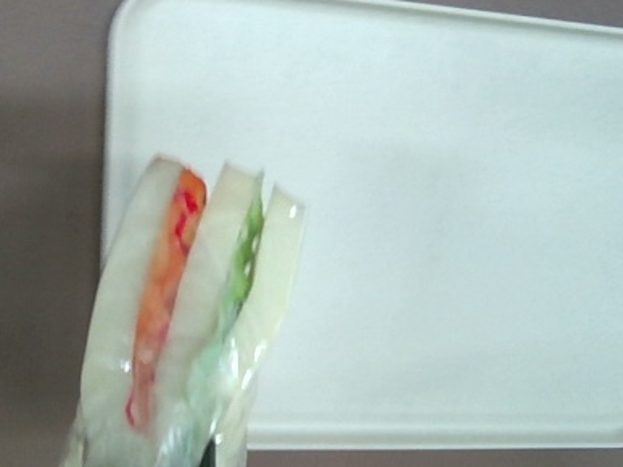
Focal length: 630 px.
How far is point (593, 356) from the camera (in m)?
0.41
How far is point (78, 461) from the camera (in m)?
0.14
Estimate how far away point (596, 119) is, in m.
0.36
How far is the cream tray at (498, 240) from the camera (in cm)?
38.6
